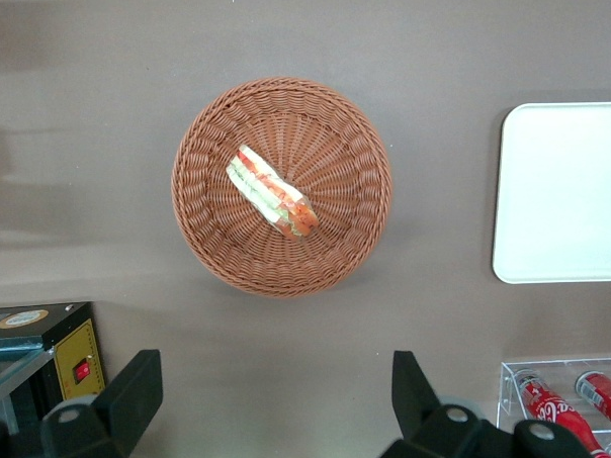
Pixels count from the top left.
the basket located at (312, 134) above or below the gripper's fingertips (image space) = above
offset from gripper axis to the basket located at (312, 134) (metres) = right by 0.018; up by 0.120
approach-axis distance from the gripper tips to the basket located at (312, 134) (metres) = 0.413
